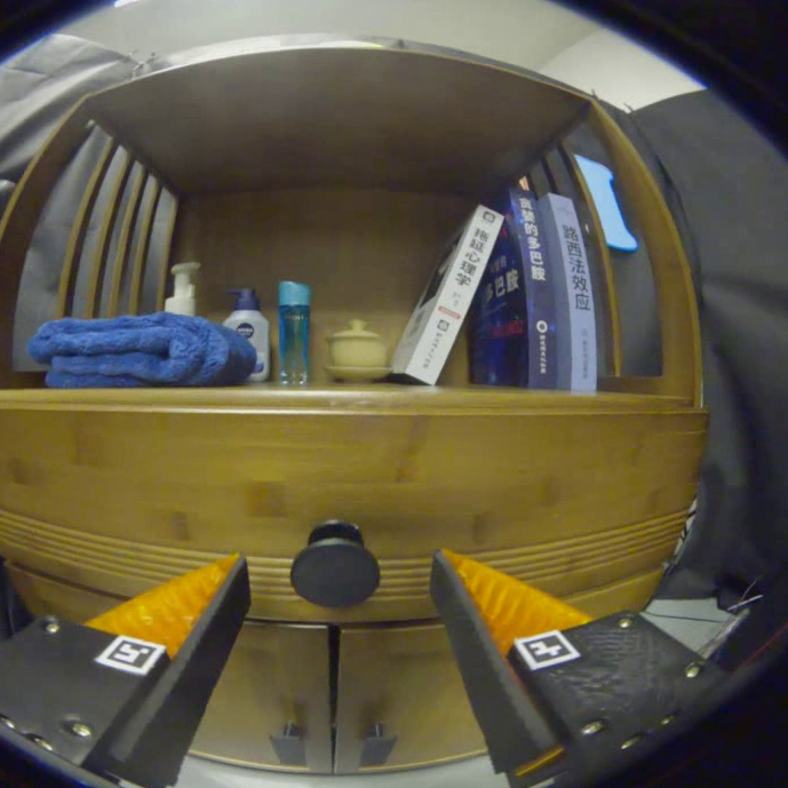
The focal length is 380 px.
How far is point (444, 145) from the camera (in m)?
0.353
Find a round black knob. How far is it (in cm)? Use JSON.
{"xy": [335, 566], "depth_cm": 14.7}
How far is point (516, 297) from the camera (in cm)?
35.7
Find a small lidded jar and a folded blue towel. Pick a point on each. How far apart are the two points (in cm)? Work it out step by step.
Small lidded jar: pixel (358, 349), depth ≈ 43.0 cm
Folded blue towel: pixel (135, 351), depth ≈ 23.7 cm
Difference across the image ≈ 17.2 cm
Depth difference = 43.0 - 23.7 = 19.3 cm
Distance = sqrt(difference across the image^2 + depth difference^2) = sqrt(17.2^2 + 19.3^2) = 25.9 cm
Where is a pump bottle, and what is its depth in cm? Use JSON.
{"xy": [184, 291], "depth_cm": 45.3}
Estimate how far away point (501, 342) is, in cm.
40.5
